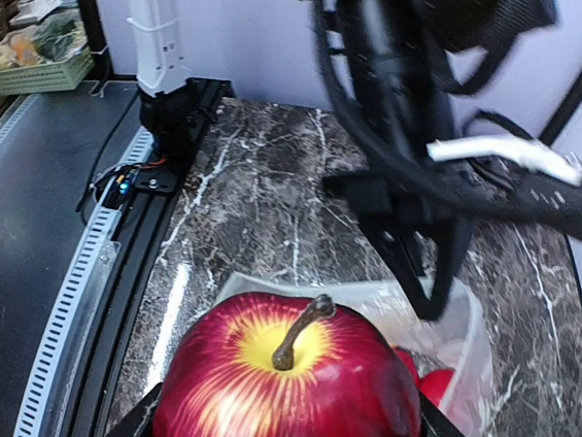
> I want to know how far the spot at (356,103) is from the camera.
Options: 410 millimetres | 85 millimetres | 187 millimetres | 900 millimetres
187 millimetres
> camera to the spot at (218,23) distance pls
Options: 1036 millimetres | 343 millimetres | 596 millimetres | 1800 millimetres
596 millimetres
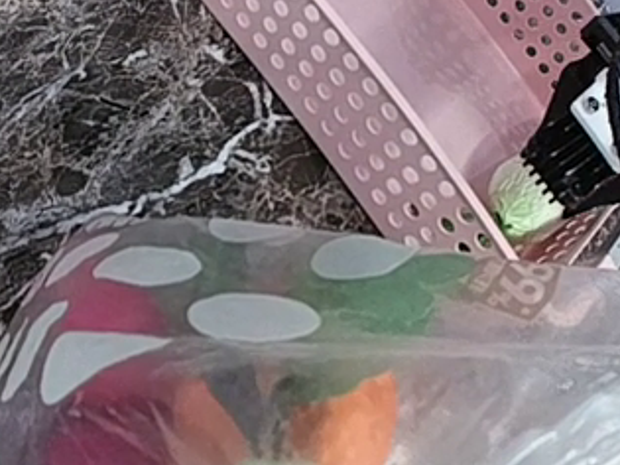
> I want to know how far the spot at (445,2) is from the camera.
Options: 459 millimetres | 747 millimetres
459 millimetres
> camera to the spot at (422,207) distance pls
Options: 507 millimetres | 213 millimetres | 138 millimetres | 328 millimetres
328 millimetres
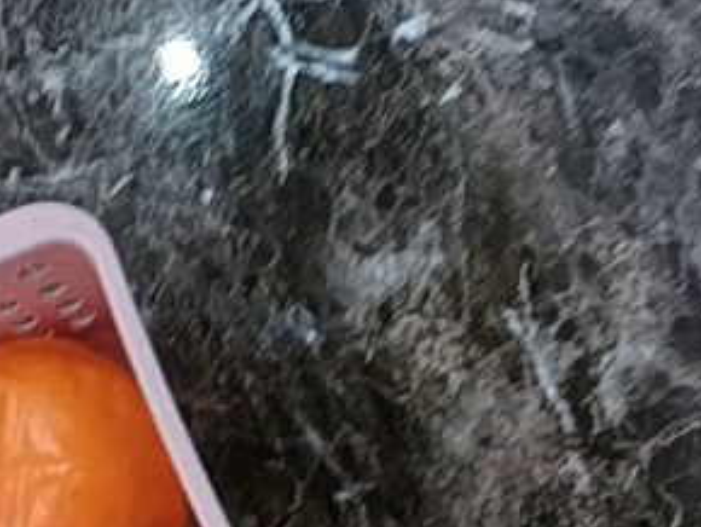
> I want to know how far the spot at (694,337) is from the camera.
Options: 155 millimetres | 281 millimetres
281 millimetres
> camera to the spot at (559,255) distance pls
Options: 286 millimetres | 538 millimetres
286 millimetres
